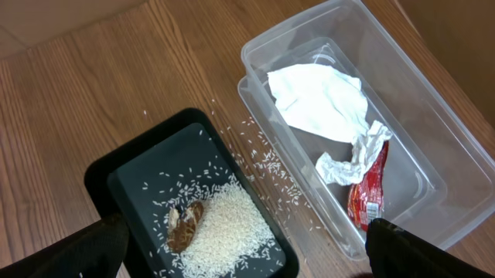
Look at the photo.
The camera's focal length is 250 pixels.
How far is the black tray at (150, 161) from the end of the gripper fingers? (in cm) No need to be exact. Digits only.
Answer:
32
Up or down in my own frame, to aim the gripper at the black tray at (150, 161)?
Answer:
down
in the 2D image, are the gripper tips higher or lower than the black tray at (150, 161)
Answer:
Lower
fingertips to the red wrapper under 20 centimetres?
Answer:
No
